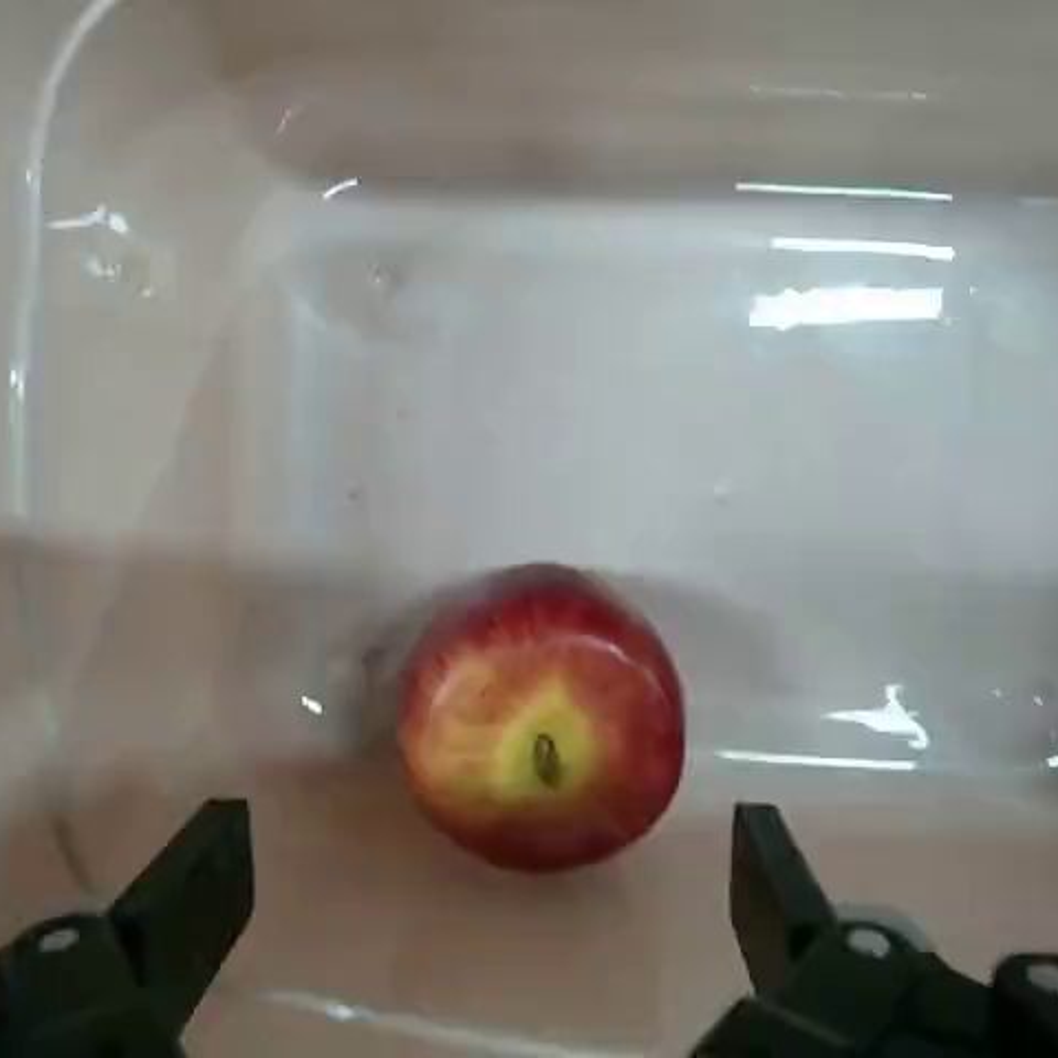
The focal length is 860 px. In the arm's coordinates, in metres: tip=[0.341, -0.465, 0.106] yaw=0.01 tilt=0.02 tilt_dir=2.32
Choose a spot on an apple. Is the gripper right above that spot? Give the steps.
Apple: at (545, 717)
Where the gripper would land: (512, 733)
Error right in the picture ~ 0.008 m
Error up in the picture ~ 0.005 m
Picture right, in the arm's axes = (cos(yaw), sin(yaw)) = (cos(0.01), sin(0.01)) = (1.000, 0.010)
Picture up, in the arm's axes = (-sin(yaw), cos(yaw)) = (-0.010, 1.000)
Move = error right * picture right + error up * picture up = 0.008 * (1.000, 0.010) + 0.005 * (-0.010, 1.000) = (0.008, 0.005) m
New position = tip + move = (0.341, -0.465) + (0.008, 0.005) = (0.349, -0.460) m
Length of the move = sqrt(0.008**2 + 0.005**2) = 0.009 m
Lined up (within 0.02 m)? 0.009 < 0.02, so yes
